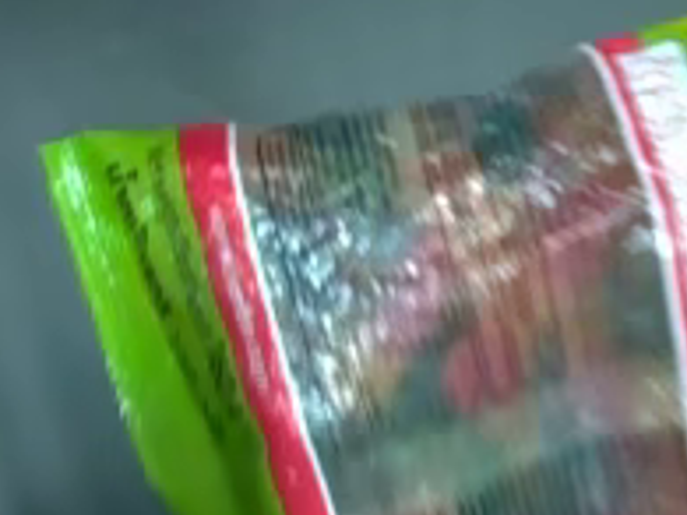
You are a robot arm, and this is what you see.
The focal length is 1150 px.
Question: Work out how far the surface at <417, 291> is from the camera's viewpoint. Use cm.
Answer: It's 19.6 cm away.

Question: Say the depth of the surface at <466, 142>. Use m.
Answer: I'd say 0.202 m.

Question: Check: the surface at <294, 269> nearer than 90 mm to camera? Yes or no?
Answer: no

